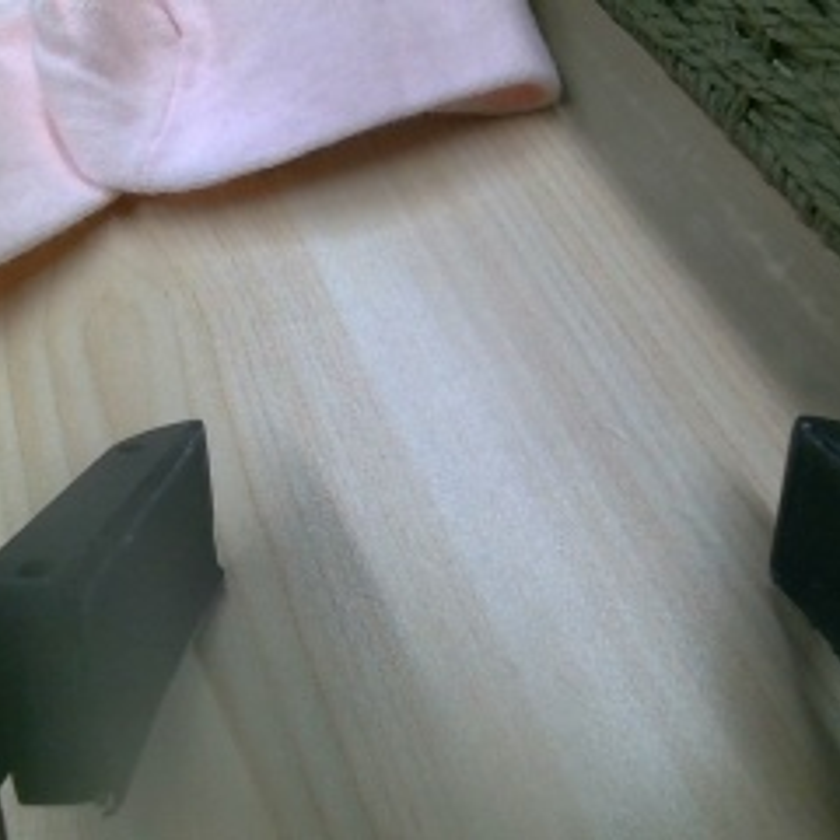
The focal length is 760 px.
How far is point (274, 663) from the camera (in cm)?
9.7
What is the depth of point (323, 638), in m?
0.099
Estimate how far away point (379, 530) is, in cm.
10.5
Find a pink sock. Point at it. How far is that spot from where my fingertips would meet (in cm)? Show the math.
Where the fingertips would meet: pixel (485, 464), depth ~ 11.2 cm
Pink sock: pixel (201, 89), depth ~ 13.1 cm
Forward = object depth - fingertip depth = 13.1 - 11.2 = 1.9 cm
Right of the fingertips ~ -4.8 cm
Down from the fingertips ~ -6.4 cm
Straight-line distance = sqrt(forward**2 + right**2 + down**2) = sqrt(1.9**2 + (-4.8)**2 + (-6.4)**2) = 8.2 cm
